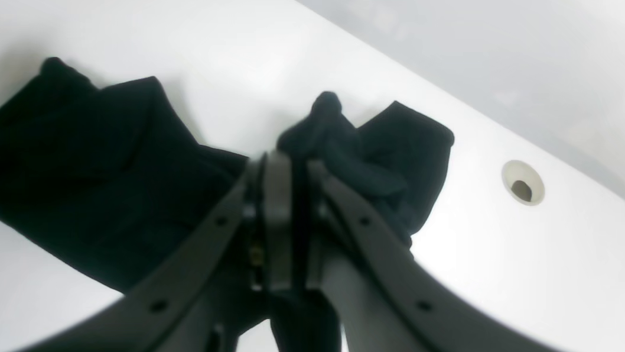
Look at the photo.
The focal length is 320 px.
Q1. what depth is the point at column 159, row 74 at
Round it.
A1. 36 cm.

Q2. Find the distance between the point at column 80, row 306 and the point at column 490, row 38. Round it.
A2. 54 cm.

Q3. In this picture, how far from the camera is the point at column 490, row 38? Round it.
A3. 43 cm.

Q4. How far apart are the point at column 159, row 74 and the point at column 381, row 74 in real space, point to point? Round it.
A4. 29 cm.

